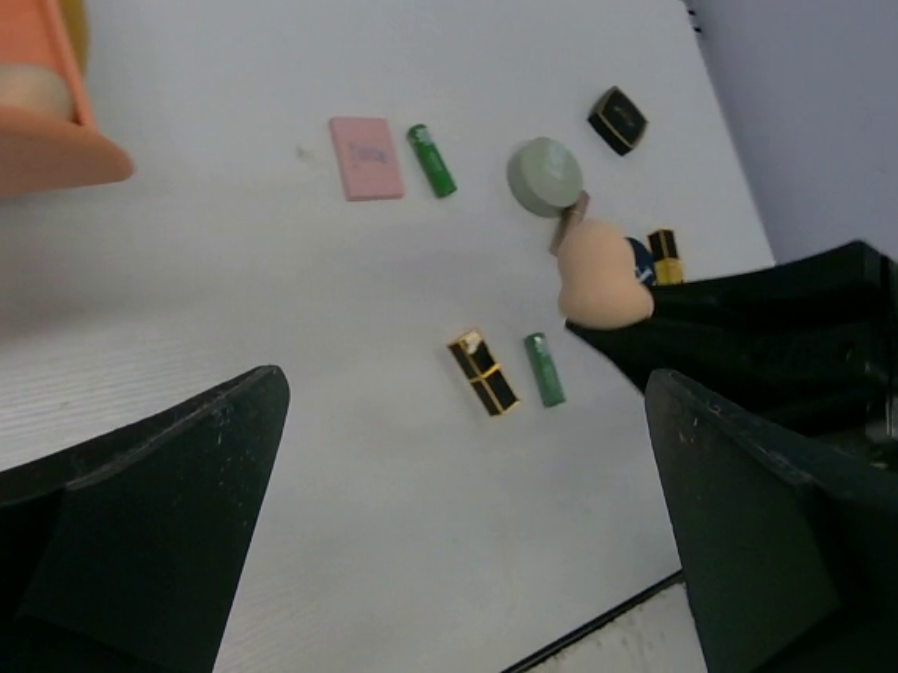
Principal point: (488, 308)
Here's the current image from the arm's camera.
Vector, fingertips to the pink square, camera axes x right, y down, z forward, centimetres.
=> (-9.8, -14.3, 37.2)
